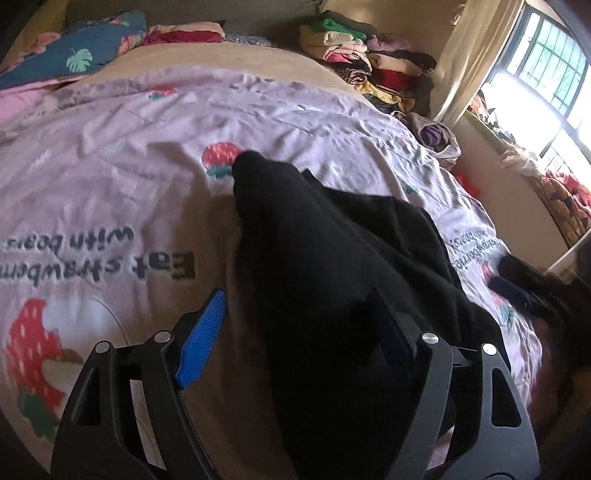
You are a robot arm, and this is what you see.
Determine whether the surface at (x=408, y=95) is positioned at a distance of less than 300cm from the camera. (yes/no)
yes
